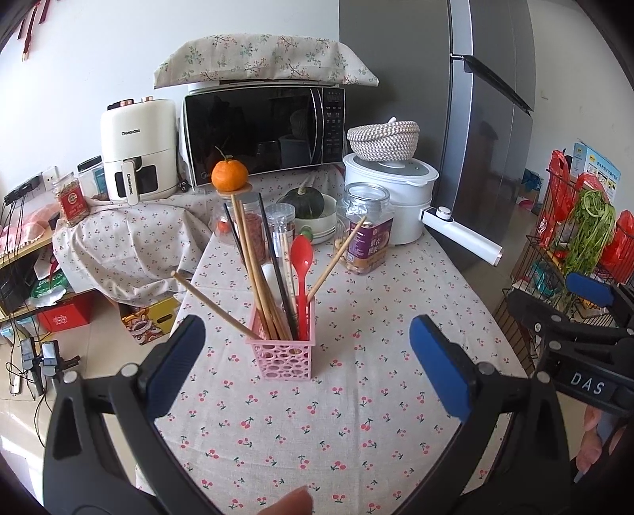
**Can you tell how far point (x=339, y=266) is from the camera? Answer in cm.**
about 50.6 centimeters

**What's the distance from my viewpoint to point (x=245, y=285)? Answer in cm.**
about 45.6 centimeters

**Say the depth of point (x=225, y=297). Answer in cm.**
about 42.7 centimeters

